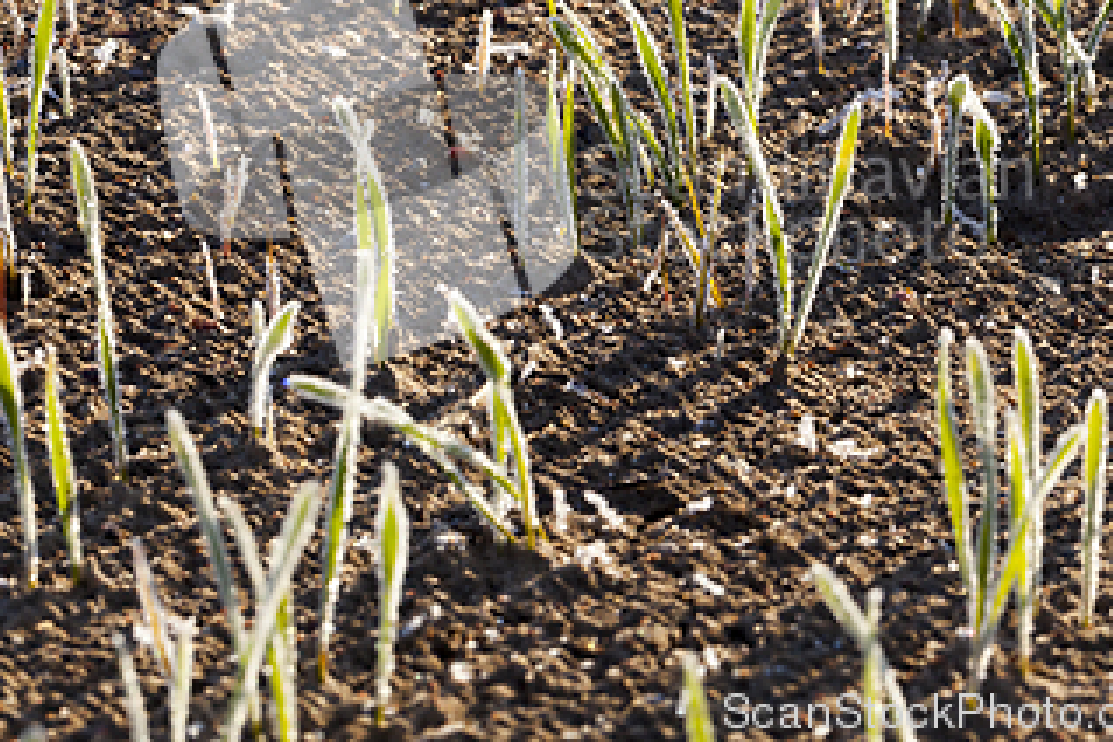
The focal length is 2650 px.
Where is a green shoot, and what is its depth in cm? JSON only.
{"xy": [344, 456], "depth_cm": 54.0}
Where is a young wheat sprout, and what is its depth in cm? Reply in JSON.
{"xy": [99, 302], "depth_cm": 58.0}
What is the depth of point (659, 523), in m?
0.584
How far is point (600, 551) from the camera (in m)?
0.575
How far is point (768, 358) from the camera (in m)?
0.627
